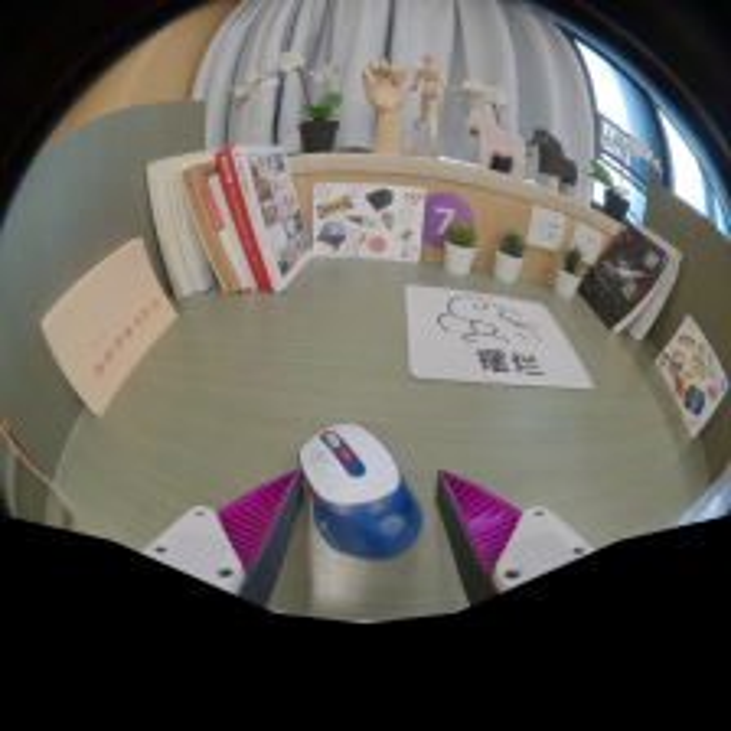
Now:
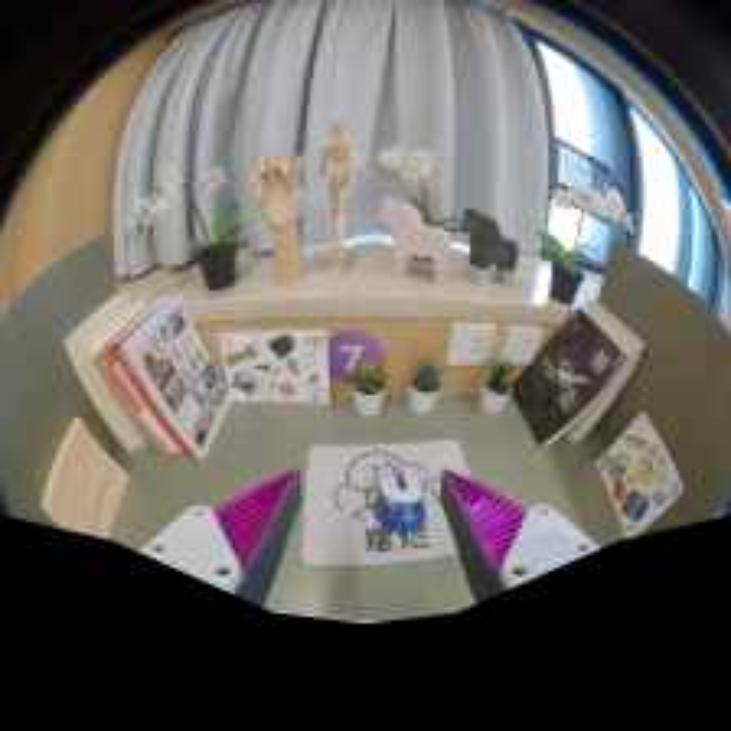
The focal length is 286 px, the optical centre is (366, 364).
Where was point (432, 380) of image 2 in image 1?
[518, 246]
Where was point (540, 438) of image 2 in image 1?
[609, 324]
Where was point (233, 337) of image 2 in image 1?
[330, 187]
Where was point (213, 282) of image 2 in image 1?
[311, 146]
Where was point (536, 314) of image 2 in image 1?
[597, 219]
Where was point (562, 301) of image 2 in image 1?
[615, 219]
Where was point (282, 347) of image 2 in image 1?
[379, 200]
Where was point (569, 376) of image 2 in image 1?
[628, 272]
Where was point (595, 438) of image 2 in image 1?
[650, 346]
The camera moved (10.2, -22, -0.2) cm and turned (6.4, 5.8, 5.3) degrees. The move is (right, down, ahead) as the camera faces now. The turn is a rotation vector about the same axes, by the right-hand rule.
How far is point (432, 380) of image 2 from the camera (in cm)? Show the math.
In image 1: (518, 246)
Lens distortion: too large to triangulate
Depth ≈ 50.2 cm
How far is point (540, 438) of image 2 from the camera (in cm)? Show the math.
In image 1: (609, 324)
Lens distortion: too large to triangulate
Depth ≈ 46.6 cm
